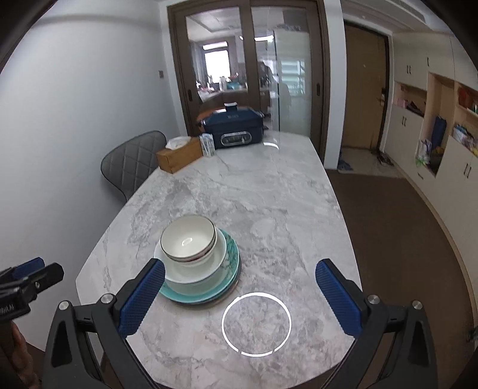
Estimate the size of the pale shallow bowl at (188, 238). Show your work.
Real span ≈ 12.0 cm
Edges: (163, 251), (214, 225)
Span in pixels = √((214 − 163)² + (251 − 225)²) = 57 px
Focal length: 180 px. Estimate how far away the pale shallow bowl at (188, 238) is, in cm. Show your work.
Distance = focal length × real span / span in pixels = 180 × 12.0 / 57 = 37.9 cm
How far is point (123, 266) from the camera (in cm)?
44.1
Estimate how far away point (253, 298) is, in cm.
35.9
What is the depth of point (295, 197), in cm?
60.2
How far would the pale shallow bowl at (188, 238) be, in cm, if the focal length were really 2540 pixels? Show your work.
Distance = focal length × real span / span in pixels = 2540 × 12.0 / 57 = 534.7 cm
